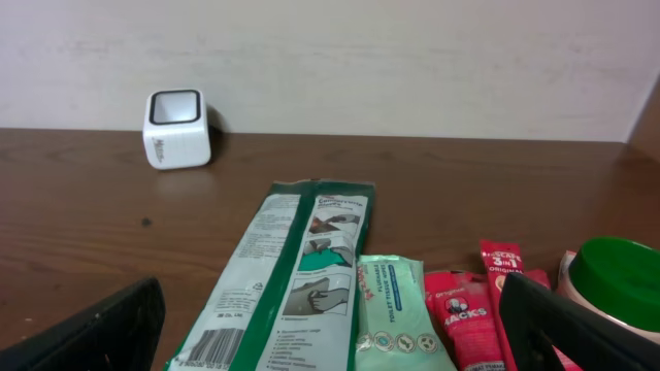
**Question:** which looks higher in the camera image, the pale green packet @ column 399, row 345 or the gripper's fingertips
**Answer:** the gripper's fingertips

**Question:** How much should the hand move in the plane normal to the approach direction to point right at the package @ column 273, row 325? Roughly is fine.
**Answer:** left 4 cm; down 13 cm

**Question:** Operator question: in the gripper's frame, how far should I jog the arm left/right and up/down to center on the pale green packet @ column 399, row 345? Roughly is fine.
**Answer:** right 5 cm; down 13 cm

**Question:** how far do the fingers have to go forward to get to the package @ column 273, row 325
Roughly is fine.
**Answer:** about 11 cm

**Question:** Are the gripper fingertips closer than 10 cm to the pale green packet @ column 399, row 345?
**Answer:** nope

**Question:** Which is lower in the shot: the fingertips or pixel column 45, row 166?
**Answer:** the fingertips

